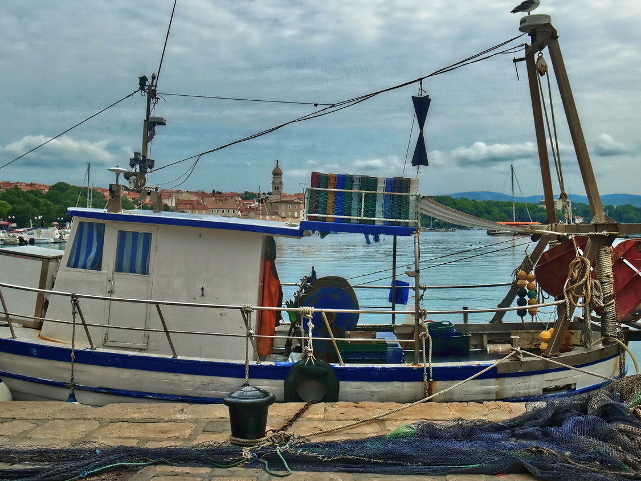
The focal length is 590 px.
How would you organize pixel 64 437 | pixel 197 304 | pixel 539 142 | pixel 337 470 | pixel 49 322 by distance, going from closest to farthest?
pixel 337 470 → pixel 64 437 → pixel 197 304 → pixel 49 322 → pixel 539 142

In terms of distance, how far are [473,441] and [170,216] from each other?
16.1 feet

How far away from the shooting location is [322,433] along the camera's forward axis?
5.28 metres

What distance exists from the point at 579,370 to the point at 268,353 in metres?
3.90

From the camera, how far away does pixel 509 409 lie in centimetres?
622

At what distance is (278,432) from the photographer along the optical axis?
16.4 ft

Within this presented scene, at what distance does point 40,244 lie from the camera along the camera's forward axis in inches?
2839

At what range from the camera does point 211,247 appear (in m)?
7.97

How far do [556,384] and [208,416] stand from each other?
449 centimetres

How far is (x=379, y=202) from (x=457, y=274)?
30.6 m

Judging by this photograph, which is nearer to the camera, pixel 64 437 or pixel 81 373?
pixel 64 437

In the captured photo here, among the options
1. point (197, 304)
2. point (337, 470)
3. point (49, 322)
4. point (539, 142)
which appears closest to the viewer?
point (337, 470)

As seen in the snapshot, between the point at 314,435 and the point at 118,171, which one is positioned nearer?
the point at 314,435

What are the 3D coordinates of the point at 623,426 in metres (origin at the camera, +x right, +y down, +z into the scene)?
(2.28, 1.40, 4.52)

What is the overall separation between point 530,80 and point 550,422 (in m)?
5.84

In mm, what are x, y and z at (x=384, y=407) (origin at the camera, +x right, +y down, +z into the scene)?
(686, 1772, 6381)

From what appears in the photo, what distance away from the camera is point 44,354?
7.33 m

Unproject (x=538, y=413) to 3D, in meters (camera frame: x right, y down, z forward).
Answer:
(1.87, 1.48, 5.14)

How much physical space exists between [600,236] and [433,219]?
2247 millimetres

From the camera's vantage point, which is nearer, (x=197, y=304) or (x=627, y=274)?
(x=197, y=304)

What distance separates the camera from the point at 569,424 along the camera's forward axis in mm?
4728

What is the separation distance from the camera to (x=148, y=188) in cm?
1007

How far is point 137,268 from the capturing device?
7972mm
